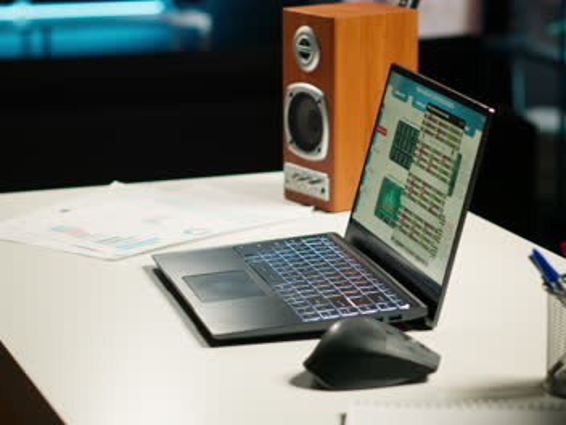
Comparing the wireless mouse at (369, 356) with the laptop at (372, 239), the object at greater depth is the laptop.
Comparing the laptop lid at (418, 181) with pixel (7, 231), the object at greater depth is pixel (7, 231).
From where the picture was taken, the laptop keyboard at (322, 279) is about 1.8 meters away.
From the lens, pixel (349, 295) is about 1.7 meters away.
Measured from the camera, pixel (524, 306) is 1.7 meters away.
Seen from the camera, pixel (185, 321) lies at a depth of 1.7 meters.
